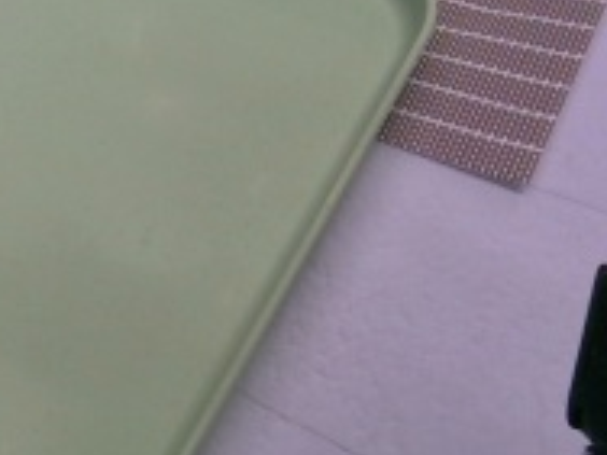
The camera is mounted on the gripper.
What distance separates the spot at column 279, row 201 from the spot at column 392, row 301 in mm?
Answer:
Approx. 43 mm
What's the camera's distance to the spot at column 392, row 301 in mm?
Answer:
Approx. 197 mm
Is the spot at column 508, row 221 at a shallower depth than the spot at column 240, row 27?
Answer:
Yes
